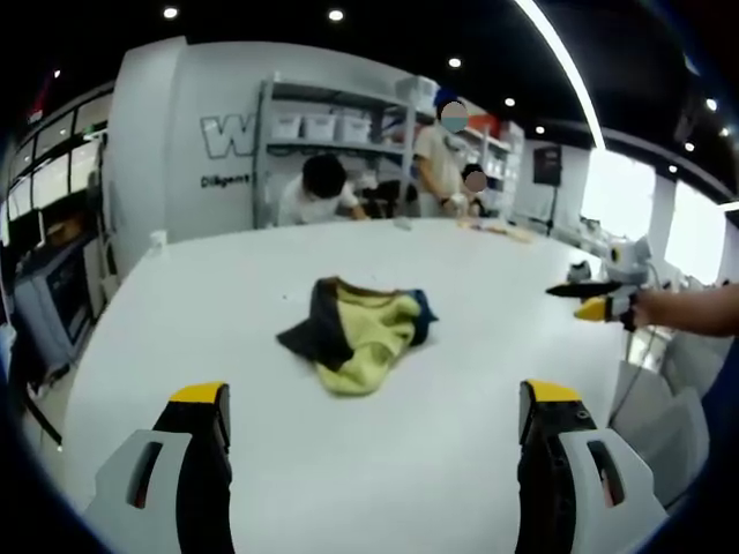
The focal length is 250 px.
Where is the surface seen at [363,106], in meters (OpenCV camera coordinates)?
(-0.148, -2.027, 2.383)

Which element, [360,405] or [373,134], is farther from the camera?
[373,134]

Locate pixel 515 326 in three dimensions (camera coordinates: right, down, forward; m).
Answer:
(0.314, 0.107, 0.481)

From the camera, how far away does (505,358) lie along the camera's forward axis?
384 millimetres

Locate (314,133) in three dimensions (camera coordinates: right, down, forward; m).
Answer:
(-0.549, -1.306, 1.883)

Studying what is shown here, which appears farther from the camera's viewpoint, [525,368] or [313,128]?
[313,128]

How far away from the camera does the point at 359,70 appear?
220.3 cm

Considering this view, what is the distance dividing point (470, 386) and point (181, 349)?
0.478m

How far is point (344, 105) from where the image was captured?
7.579 feet

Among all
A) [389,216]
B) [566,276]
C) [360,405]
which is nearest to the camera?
[360,405]

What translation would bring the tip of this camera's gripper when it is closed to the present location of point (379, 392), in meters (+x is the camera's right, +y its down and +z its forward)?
(0.007, 0.105, 0.184)

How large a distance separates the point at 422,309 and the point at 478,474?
0.268 metres

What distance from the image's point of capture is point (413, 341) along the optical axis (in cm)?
40.0

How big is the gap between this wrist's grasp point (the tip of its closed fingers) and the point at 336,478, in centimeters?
17.4

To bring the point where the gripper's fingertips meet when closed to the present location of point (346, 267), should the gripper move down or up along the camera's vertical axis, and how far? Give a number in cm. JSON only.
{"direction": "up", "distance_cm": 8.3}

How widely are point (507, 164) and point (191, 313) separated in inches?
200.31

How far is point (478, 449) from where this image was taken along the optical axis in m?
0.225

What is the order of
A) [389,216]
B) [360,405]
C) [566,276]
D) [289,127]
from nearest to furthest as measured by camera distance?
[360,405]
[566,276]
[289,127]
[389,216]

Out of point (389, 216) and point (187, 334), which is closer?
point (187, 334)

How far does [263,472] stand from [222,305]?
373 mm

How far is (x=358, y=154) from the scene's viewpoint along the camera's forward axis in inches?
107.47

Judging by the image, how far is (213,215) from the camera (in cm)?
208.7

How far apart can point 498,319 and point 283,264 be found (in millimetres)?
580

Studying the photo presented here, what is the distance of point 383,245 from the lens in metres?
0.920

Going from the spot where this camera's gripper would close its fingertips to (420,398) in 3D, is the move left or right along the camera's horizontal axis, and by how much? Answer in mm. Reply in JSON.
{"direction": "right", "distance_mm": 64}

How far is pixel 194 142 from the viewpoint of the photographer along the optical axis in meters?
1.648

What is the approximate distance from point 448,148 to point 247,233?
149.1cm
